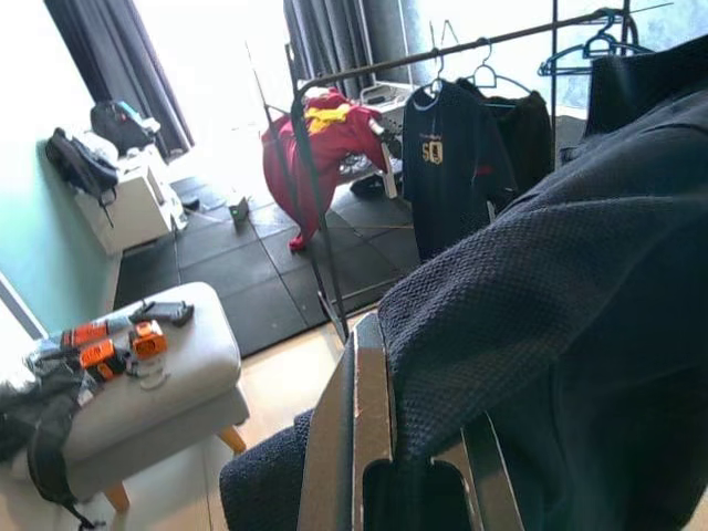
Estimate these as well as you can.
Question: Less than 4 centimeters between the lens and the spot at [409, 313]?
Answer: No.

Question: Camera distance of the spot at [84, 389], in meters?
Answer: About 1.070 meters.

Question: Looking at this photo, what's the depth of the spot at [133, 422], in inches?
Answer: About 40.2 inches.

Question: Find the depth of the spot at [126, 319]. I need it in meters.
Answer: About 1.302 meters.

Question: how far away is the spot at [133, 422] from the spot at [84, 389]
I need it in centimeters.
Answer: About 16.0 centimeters.

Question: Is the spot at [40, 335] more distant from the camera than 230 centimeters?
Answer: No.

